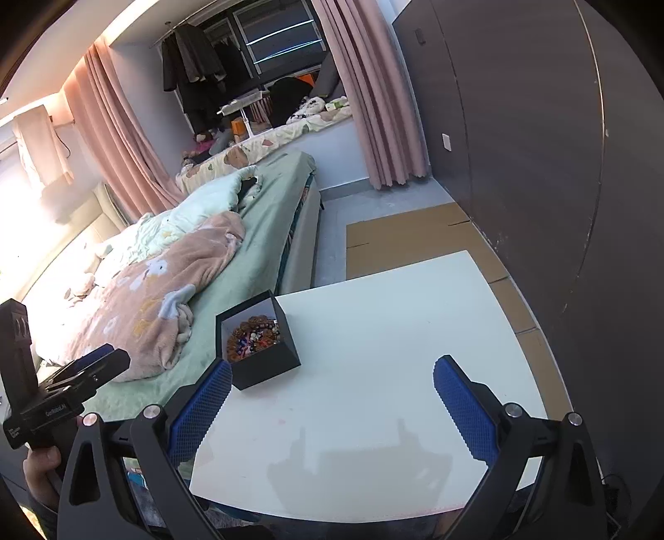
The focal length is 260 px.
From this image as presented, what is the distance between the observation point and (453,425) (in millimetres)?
220

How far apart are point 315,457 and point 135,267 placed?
105.8 centimetres

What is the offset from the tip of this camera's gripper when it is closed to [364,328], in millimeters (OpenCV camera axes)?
(46, 26, 232)

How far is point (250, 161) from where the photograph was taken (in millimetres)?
1664

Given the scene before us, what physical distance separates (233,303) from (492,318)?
0.48 m

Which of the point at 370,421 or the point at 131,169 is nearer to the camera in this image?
the point at 370,421

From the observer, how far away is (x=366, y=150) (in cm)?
146.7

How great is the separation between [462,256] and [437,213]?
1.06m

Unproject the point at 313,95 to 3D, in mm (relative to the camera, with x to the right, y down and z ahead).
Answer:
(-149, -1512, 1637)

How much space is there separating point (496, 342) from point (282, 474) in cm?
30.2

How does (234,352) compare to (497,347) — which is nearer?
(497,347)

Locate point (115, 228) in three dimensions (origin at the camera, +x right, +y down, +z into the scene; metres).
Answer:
(-2.100, -0.546, 1.770)

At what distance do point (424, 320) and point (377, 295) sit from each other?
0.09 metres

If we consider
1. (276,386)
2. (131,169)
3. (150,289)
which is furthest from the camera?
(131,169)

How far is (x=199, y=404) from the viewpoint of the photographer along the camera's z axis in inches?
3.06

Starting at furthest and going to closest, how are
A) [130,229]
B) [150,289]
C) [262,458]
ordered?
[130,229] → [150,289] → [262,458]

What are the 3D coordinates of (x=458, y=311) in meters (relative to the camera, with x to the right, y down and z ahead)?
(0.174, 0.037, 0.320)

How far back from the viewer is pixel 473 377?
9.78 inches

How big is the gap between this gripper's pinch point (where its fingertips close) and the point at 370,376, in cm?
19.5

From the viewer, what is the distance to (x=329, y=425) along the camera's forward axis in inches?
10.58

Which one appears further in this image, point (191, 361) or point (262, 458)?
point (191, 361)

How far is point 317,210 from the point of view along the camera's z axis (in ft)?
4.94

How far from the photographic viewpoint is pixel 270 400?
316 millimetres

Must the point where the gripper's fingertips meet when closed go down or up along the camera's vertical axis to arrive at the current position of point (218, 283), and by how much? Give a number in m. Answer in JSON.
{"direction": "up", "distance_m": 0.040}

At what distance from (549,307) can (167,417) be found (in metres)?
0.91

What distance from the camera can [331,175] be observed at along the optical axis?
1757mm

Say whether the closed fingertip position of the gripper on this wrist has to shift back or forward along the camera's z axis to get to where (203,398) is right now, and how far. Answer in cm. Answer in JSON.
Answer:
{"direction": "back", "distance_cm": 4.8}
